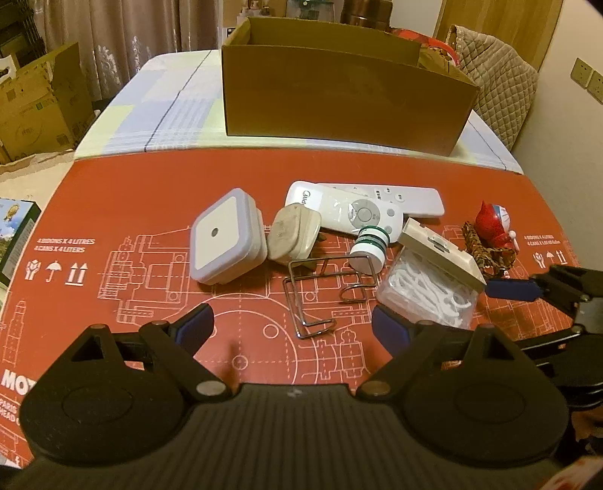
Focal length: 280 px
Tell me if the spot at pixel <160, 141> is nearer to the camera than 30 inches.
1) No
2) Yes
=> 2
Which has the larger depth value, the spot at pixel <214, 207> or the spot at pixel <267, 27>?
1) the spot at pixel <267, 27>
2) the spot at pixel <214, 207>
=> 1
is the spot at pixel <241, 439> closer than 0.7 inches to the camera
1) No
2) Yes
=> 1
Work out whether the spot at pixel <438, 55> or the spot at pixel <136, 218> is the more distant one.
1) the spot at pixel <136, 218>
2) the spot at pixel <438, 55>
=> 2
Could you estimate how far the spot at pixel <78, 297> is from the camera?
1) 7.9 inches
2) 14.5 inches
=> 1
